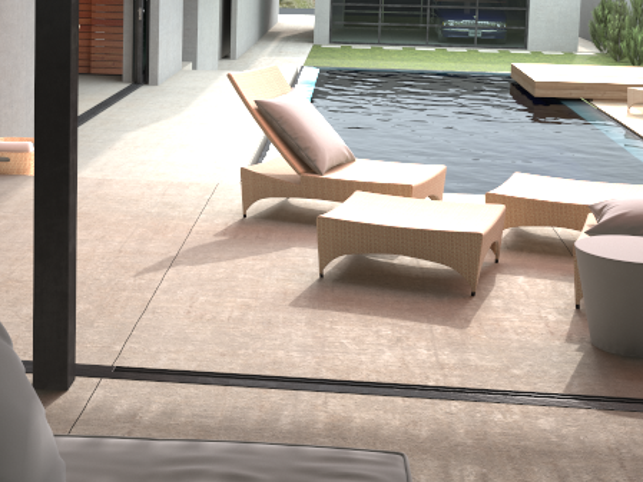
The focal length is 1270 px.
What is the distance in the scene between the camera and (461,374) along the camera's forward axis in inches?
190

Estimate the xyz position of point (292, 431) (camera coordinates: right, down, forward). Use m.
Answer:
(-0.10, 0.60, 4.13)

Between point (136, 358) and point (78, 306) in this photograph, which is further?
point (78, 306)

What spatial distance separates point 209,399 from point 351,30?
97.0ft

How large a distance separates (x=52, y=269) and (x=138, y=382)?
52 cm

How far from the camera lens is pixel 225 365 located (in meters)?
4.77

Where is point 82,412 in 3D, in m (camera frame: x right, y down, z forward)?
(-0.78, 0.56, 4.18)

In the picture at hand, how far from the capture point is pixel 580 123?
1413 centimetres

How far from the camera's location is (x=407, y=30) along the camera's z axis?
1309 inches

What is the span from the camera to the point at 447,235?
5.83 meters

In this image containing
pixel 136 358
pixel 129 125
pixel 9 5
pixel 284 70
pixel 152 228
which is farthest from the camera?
pixel 284 70

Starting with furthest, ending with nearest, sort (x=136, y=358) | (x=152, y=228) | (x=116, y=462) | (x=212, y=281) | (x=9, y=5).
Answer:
1. (x=9, y=5)
2. (x=152, y=228)
3. (x=212, y=281)
4. (x=136, y=358)
5. (x=116, y=462)

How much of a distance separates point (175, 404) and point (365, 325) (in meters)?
1.26

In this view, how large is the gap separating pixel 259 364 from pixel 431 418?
30.7 inches

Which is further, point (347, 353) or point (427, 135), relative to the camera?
point (427, 135)

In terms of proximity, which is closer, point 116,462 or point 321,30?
point 116,462

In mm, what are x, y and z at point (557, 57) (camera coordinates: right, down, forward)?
(5702, -4456, 31043)

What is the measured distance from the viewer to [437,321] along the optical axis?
546cm

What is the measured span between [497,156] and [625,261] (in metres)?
6.79

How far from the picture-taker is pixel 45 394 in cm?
432

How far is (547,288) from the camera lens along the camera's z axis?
19.9 feet

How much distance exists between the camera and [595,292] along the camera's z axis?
5.11 m

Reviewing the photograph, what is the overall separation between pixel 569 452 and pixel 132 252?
2909mm
